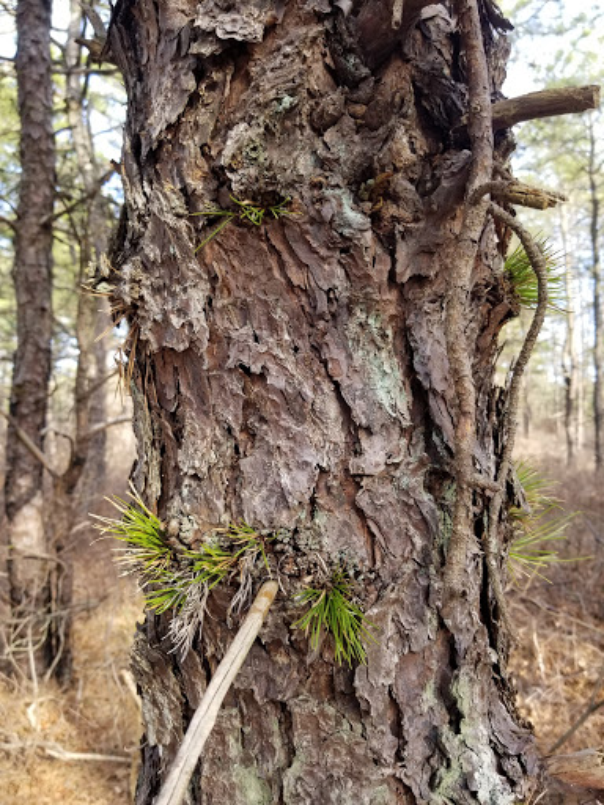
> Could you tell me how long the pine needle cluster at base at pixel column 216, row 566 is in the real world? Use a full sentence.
The length of the pine needle cluster at base at pixel column 216, row 566 is about 22.8cm.
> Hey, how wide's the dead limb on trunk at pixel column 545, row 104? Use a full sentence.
The dead limb on trunk at pixel column 545, row 104 is approximately 2.1cm in width.
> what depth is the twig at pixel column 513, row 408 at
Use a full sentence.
The image puts the twig at pixel column 513, row 408 at a depth of 52.0cm.
